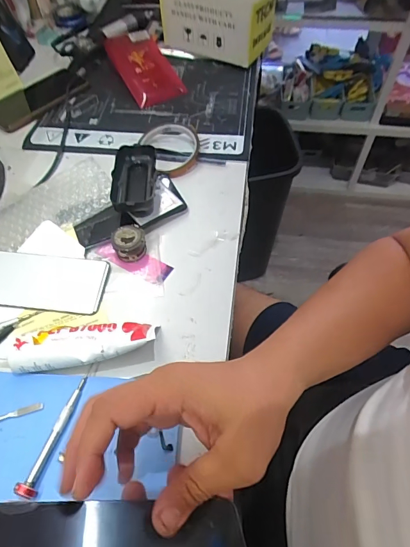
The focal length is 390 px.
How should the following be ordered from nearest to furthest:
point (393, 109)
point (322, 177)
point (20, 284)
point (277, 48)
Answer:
point (20, 284) → point (393, 109) → point (322, 177) → point (277, 48)

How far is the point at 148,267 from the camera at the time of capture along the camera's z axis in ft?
1.472

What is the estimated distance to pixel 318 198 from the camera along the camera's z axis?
60.76 inches

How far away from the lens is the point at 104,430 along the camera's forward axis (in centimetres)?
21.6

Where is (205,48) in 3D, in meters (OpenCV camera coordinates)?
(0.001, -0.404, 0.711)

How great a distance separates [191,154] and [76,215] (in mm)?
181

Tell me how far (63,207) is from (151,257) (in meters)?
0.133

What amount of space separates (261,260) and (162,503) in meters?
1.062

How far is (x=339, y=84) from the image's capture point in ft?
4.584

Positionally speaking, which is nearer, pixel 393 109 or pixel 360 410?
pixel 360 410

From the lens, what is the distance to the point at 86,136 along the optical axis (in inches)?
23.26

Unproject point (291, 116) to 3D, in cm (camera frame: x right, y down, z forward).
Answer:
(28.8, -52.6, 132.9)

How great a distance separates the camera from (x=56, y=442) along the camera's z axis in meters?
0.330

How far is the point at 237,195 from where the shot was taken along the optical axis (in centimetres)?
51.2

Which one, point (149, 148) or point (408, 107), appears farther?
point (408, 107)

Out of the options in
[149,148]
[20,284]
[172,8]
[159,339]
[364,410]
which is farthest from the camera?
[172,8]

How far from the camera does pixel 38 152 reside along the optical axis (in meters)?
0.583

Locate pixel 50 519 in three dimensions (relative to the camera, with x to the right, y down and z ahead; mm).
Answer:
(-84, 133, 203)

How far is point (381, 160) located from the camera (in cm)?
151.5

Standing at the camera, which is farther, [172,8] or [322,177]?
[322,177]

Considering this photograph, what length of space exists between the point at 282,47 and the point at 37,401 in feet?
7.826

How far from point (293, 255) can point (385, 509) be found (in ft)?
3.790

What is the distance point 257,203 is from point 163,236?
1.903ft
